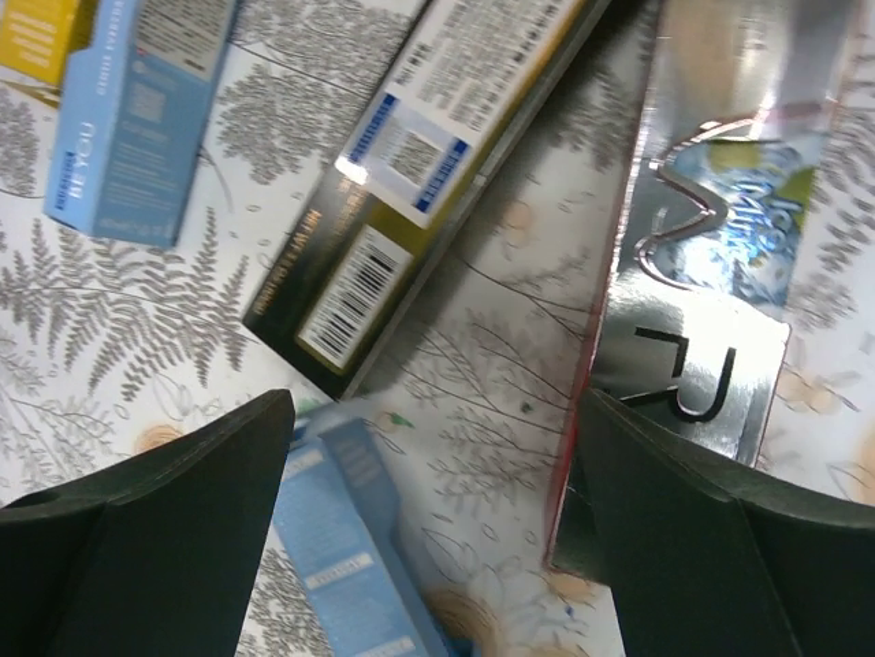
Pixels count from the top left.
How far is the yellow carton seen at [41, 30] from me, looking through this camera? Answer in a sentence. Relative to the camera, the yellow carton seen at [41, 30] sits at a depth of 21.1 cm.
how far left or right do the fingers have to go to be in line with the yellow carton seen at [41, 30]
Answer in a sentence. Lining my fingers up with the yellow carton seen at [41, 30] takes a sideways move of 15.6 cm left.
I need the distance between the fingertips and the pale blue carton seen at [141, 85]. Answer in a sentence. The gap from the gripper tips to the pale blue carton seen at [141, 85] is around 16.6 cm.
